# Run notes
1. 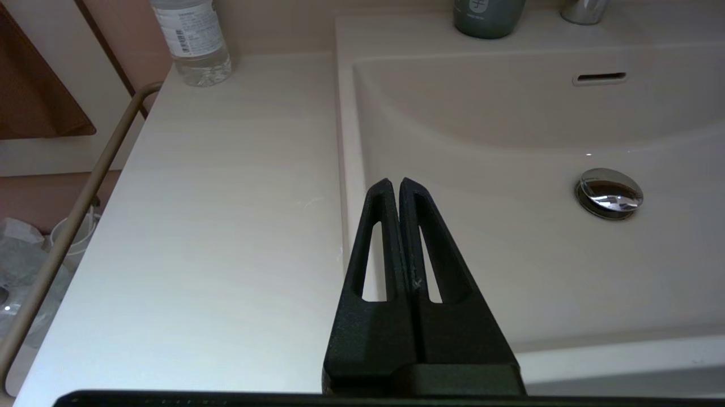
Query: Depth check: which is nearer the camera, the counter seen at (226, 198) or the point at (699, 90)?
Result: The counter seen at (226, 198).
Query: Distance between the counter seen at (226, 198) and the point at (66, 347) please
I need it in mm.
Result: 164 mm.
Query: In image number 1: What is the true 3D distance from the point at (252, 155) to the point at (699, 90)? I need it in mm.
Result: 528 mm.
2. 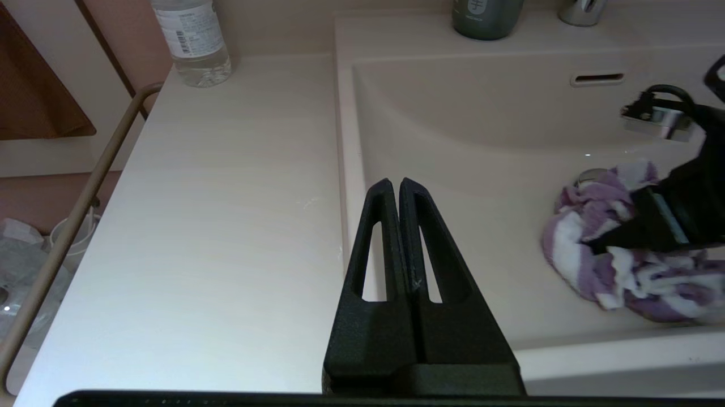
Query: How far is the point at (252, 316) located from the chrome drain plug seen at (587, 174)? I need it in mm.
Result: 398 mm.
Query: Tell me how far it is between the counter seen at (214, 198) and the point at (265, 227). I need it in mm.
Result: 64 mm.
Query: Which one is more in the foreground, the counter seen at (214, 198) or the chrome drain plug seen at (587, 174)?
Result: The counter.
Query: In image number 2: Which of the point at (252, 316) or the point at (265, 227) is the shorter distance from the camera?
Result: The point at (252, 316).
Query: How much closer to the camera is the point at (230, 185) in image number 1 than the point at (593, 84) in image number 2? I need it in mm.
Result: 70 mm.
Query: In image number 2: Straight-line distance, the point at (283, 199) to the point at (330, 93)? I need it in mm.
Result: 180 mm.
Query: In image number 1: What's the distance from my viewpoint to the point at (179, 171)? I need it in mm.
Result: 371 mm.
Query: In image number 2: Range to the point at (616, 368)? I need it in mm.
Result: 205 mm.
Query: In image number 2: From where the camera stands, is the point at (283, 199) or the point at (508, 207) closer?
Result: The point at (283, 199).
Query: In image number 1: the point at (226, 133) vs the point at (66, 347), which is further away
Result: The point at (226, 133).
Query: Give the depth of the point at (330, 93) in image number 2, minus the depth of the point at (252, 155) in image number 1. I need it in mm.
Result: 74 mm.
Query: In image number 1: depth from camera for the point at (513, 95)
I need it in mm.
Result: 433 mm.
